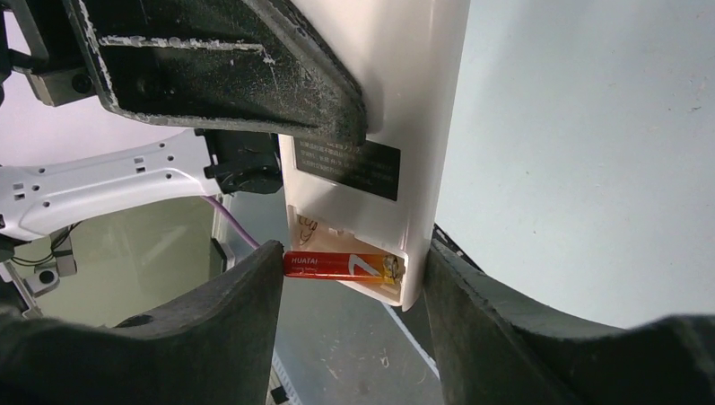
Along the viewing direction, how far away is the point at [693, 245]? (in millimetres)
~218 mm
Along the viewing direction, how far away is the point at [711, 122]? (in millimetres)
~205 mm
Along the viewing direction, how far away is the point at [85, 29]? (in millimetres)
~105 mm
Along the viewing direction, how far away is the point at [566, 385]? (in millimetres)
~54 mm
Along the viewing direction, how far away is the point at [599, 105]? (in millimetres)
~246 mm
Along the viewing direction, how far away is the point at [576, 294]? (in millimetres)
~274 mm
